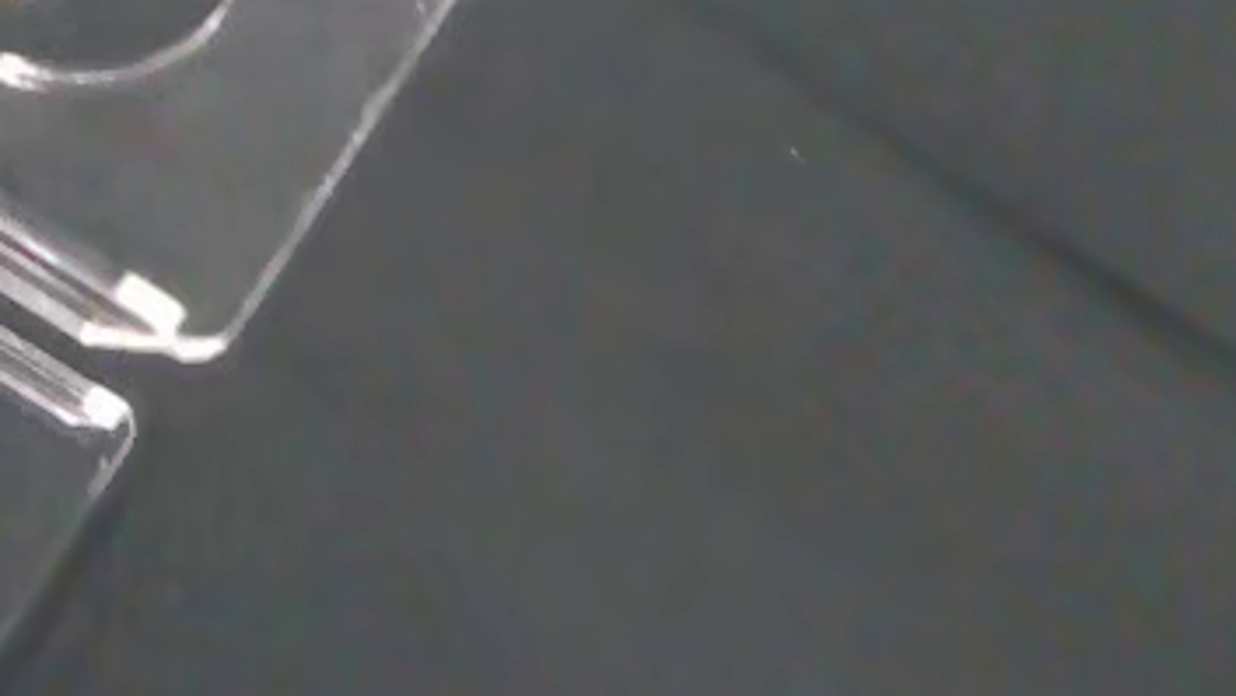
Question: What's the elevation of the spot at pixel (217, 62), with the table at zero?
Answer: 0.184 meters

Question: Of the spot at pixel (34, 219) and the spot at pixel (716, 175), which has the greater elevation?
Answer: the spot at pixel (34, 219)

